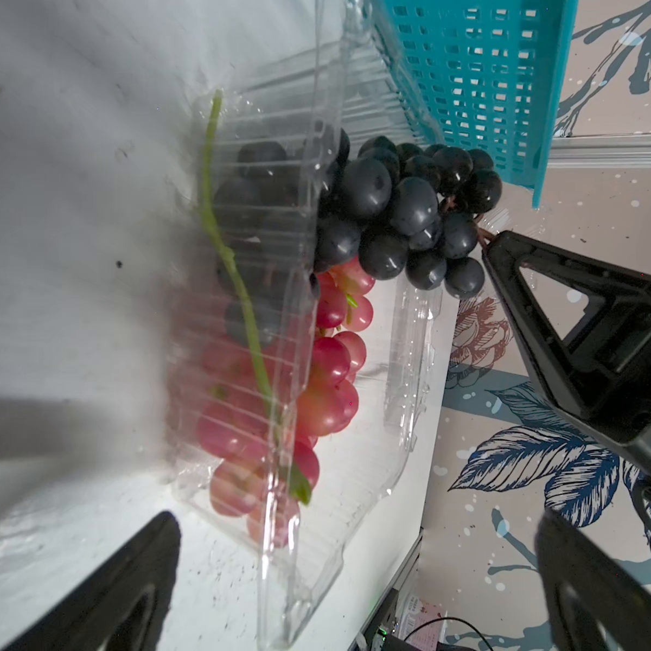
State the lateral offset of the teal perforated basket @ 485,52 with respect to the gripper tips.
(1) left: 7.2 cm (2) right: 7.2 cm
(2) right: 7.2 cm
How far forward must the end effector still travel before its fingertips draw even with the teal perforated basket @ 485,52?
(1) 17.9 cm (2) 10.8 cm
(1) 17.9 cm
